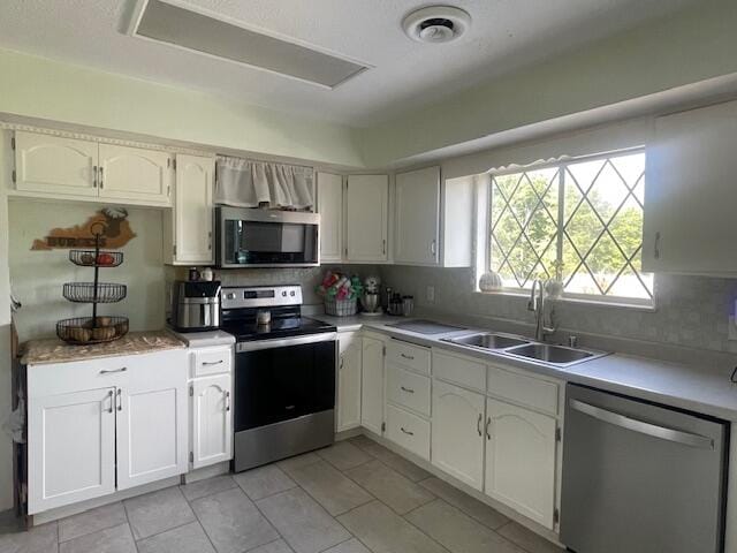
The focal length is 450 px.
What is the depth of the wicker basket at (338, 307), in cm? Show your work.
Edges: (323, 306), (357, 306)
Actual span ≈ 27.1 cm
Span in the image = 357 − 323 = 34 px
Distance = focal length × actual span / span in the image = 450 × 27.1 / 34 = 358.7 cm
